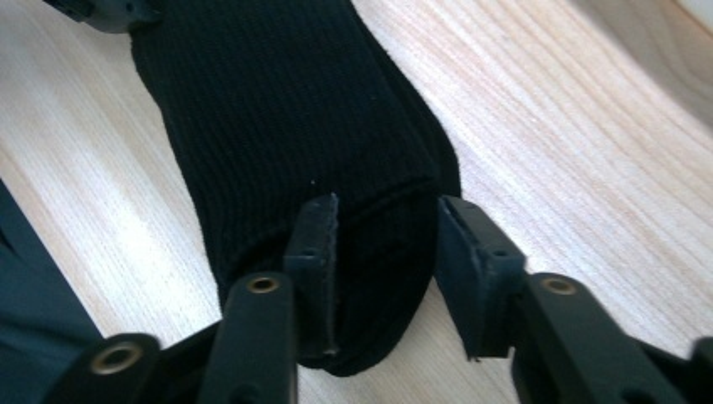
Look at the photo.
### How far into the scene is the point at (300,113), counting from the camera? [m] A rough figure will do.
Close to 0.11 m.

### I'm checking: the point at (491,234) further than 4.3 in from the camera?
Nope.

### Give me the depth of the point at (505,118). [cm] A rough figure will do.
Its depth is about 13 cm.

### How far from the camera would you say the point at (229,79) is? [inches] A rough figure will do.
4 in.

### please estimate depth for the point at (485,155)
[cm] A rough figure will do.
The point at (485,155) sits about 13 cm away.

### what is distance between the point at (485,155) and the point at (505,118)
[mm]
It comes to 15 mm.

